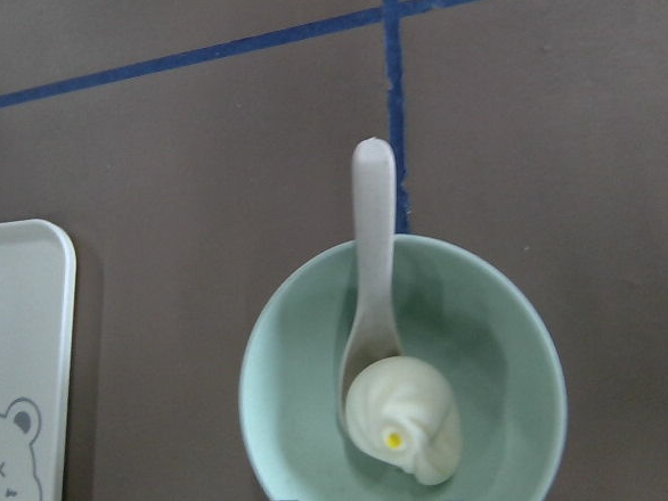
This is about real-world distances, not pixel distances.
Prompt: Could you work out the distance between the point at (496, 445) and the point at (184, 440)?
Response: 17.5cm

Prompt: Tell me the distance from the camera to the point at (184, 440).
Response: 30.7cm

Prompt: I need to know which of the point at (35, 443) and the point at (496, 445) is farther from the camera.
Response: the point at (35, 443)

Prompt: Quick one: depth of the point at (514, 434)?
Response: 23.3cm

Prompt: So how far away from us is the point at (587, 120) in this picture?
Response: 26.2cm

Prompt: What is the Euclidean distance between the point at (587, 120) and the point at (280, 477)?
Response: 22.6cm

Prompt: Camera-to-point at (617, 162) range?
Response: 25.5cm

